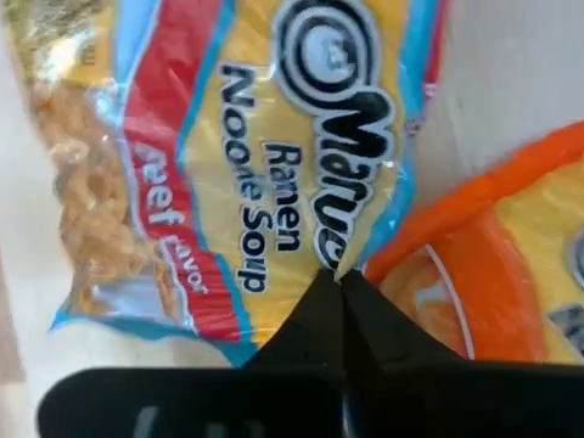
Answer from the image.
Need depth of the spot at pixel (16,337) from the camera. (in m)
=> Looks like 0.198 m.
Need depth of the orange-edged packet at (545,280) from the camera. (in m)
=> Looks like 0.106 m.
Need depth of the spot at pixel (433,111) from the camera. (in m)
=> Looks like 0.132 m.
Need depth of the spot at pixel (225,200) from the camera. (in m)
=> Looks like 0.108 m.
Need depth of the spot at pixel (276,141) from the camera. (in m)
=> Looks like 0.097 m.
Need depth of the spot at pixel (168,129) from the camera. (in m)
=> Looks like 0.103 m.
